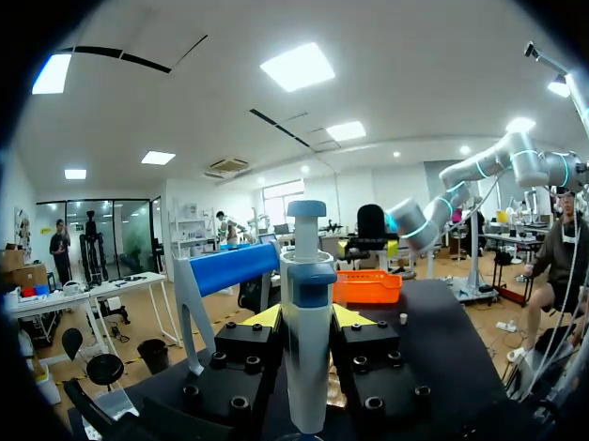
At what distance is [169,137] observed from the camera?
2.511 metres

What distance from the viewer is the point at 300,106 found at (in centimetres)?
237.9

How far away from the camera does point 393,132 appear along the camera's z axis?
318.9 cm

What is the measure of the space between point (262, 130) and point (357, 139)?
1842mm

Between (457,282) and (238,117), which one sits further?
(238,117)

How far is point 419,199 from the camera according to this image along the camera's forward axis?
4.606 metres

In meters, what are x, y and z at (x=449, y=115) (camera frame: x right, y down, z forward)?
(2.496, -1.790, 2.191)

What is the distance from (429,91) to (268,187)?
532.9cm

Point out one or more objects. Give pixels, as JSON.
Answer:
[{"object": "pipette", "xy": [307, 280]}]

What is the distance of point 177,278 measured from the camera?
0.285 metres

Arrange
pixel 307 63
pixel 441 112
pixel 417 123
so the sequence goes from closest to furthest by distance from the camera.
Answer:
pixel 307 63, pixel 441 112, pixel 417 123

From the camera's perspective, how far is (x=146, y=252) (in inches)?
182.65

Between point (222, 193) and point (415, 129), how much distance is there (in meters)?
5.172

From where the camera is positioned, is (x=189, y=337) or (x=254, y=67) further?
(x=254, y=67)

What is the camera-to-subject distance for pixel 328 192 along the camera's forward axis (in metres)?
5.706

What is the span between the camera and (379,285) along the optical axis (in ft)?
2.028

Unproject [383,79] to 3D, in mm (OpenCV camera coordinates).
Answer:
(1001, -1674, 1718)

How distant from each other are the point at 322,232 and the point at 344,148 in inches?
79.98
